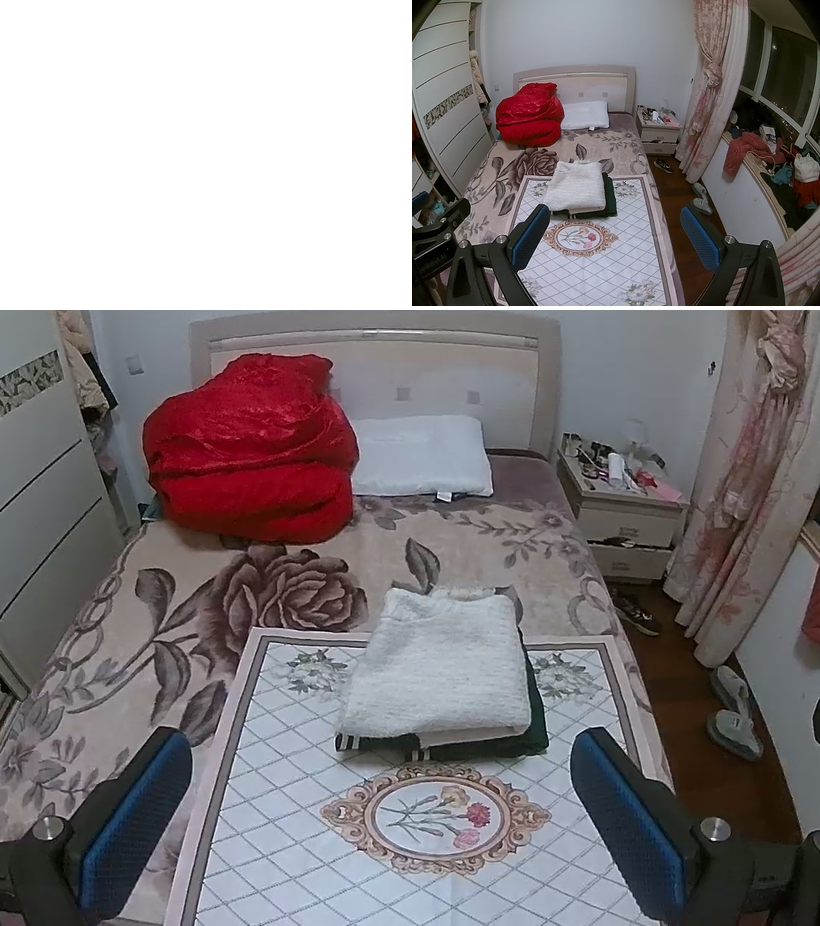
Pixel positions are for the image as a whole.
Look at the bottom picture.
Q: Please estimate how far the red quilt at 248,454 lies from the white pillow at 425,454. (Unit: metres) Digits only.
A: 0.615
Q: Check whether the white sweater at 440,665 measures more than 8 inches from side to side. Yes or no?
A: yes
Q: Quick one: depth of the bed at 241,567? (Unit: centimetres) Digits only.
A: 116.8
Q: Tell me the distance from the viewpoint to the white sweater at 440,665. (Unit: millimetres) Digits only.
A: 702
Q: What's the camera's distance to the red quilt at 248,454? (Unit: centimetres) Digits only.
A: 110.2
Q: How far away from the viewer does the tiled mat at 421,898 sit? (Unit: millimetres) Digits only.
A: 570
